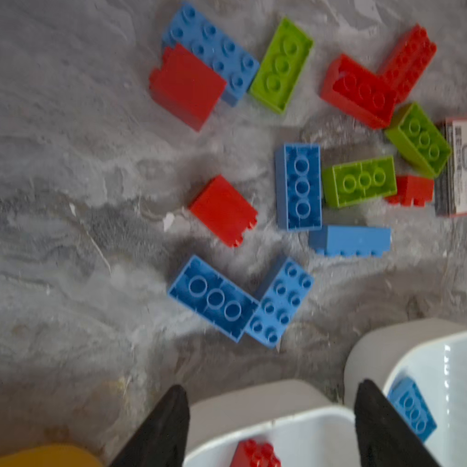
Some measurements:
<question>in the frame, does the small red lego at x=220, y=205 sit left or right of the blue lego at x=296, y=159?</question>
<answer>Left</answer>
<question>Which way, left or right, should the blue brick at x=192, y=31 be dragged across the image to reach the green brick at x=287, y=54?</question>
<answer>Right</answer>
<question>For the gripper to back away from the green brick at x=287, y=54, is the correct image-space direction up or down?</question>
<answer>Down</answer>
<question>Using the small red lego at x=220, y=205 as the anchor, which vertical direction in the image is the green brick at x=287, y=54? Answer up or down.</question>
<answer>Up</answer>
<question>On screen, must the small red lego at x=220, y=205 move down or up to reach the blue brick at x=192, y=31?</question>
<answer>Up</answer>
